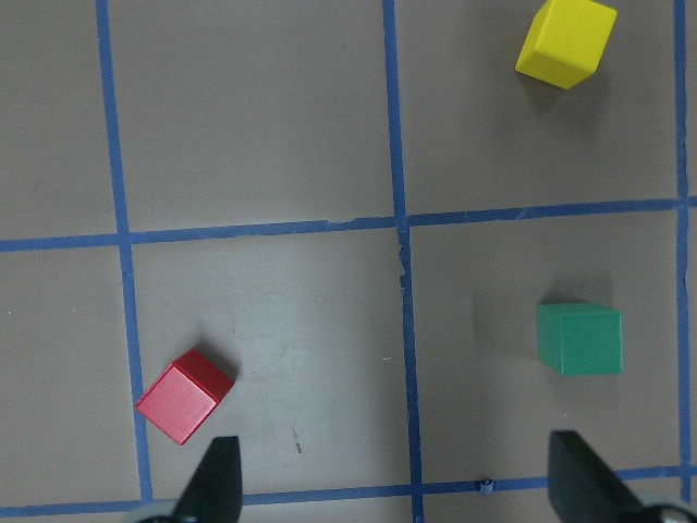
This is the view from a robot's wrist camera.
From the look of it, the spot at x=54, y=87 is 16.9 inches from the camera.
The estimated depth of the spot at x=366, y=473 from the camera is 17.8 inches.
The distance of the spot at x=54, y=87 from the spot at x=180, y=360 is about 10.1 inches.
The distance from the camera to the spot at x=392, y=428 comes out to 17.7 inches.
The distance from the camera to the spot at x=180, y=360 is 16.1 inches.
